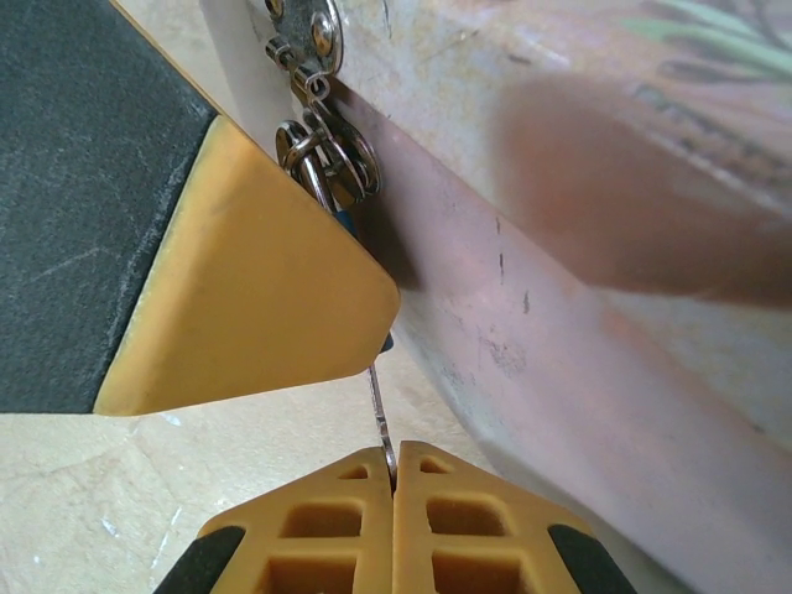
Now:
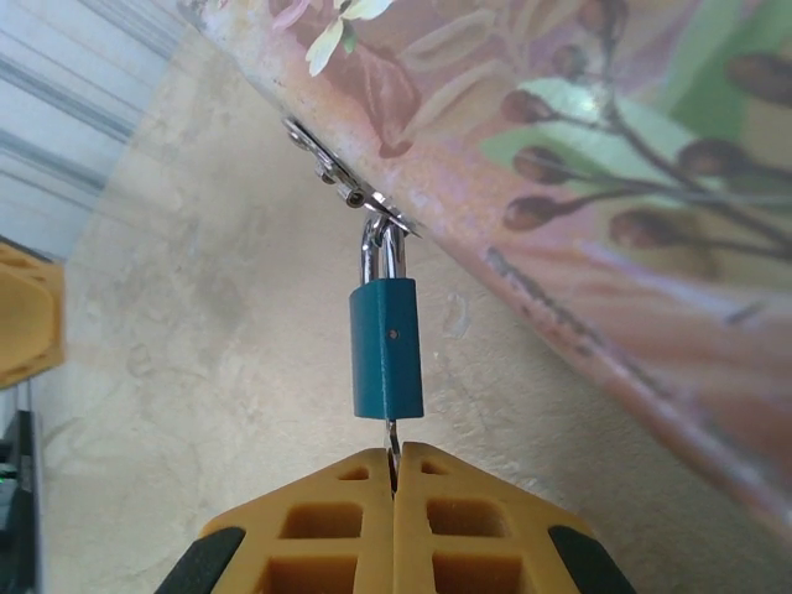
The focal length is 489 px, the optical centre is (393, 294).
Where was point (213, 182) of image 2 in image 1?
hidden
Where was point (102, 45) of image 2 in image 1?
out of view
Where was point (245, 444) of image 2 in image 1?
hidden
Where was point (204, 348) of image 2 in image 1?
hidden
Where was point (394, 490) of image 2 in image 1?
on the gripper
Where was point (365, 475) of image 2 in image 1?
on the gripper
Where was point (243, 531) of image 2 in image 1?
on the gripper
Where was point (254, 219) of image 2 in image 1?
hidden
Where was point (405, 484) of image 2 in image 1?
on the gripper
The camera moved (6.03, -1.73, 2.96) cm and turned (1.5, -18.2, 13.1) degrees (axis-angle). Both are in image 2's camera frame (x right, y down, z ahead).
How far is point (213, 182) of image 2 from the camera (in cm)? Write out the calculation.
Same point in image 1: hidden, so can't triangulate
Depth ≈ 32.1 cm
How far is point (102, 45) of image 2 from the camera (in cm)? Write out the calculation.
Same point in image 1: out of view, so can't triangulate
Depth ≈ 56.1 cm
